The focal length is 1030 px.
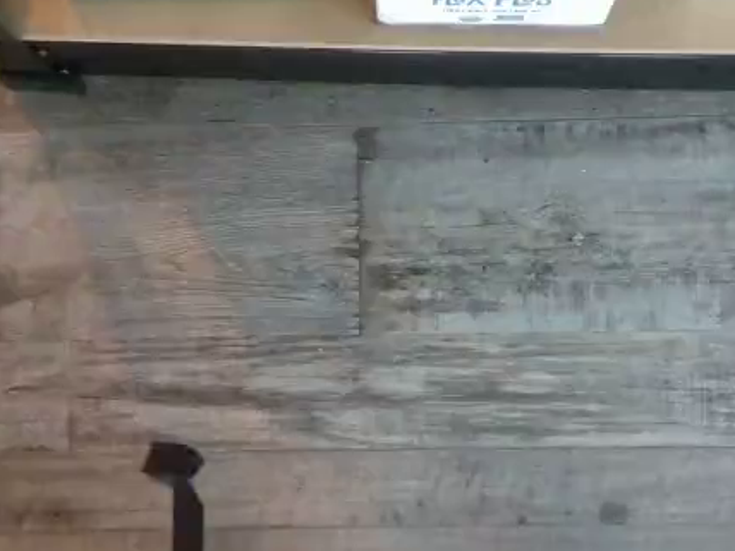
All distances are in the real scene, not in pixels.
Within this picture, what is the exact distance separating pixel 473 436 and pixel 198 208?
222 millimetres

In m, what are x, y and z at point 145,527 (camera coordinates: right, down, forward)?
(-0.136, 0.155, 0.639)

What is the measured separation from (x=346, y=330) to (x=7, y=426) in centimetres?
21.6

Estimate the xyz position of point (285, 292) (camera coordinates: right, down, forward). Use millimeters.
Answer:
(-51, 11, 646)

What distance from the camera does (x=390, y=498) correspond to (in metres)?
0.630

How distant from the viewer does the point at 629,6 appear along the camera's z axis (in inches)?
22.67

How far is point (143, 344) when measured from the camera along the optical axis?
64.9 cm

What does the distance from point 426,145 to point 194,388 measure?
0.686 feet

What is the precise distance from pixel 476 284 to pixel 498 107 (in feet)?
0.368

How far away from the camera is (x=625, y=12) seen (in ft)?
1.889

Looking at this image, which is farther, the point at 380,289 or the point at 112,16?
the point at 380,289

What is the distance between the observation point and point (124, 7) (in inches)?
23.07

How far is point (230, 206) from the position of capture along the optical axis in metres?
0.654

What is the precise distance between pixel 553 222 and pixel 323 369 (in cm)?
17.0

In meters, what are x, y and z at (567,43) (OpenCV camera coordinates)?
(0.111, -0.128, 0.576)

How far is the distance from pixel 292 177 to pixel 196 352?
0.124m

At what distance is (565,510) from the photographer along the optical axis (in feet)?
2.045

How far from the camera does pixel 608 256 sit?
0.636 metres

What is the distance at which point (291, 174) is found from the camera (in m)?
0.654

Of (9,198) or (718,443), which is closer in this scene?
(718,443)
